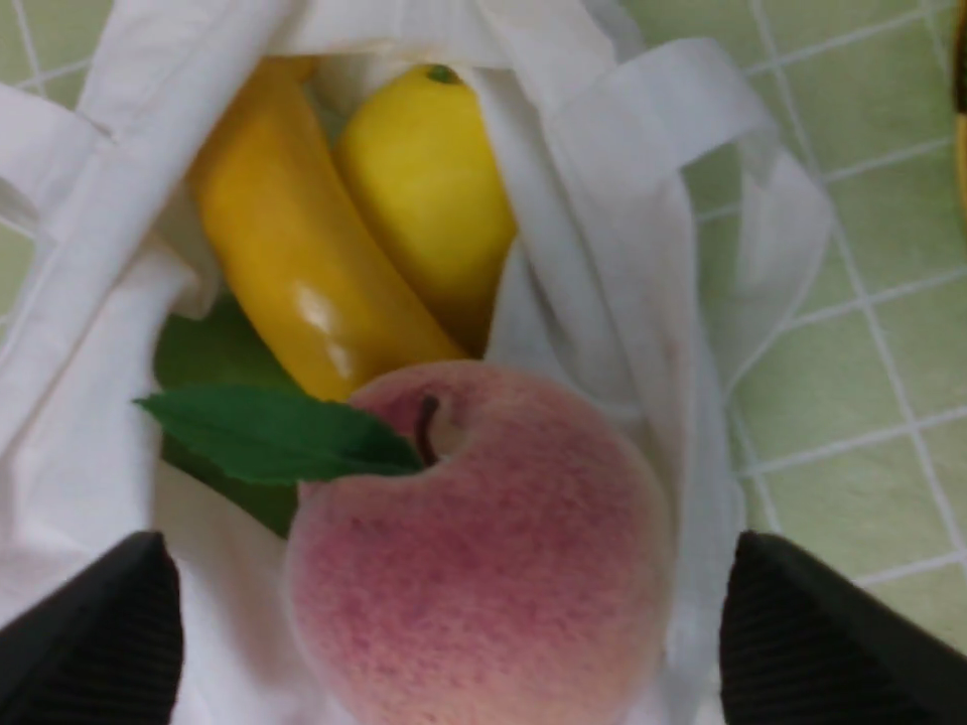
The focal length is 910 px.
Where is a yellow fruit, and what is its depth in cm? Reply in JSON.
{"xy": [430, 190], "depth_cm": 22.9}
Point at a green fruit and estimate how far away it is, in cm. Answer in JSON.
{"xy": [212, 352], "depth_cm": 22.7}
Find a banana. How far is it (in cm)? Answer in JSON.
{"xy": [298, 273], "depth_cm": 21.1}
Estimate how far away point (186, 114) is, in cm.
19.8
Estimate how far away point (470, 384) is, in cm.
17.5
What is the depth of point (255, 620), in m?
0.191
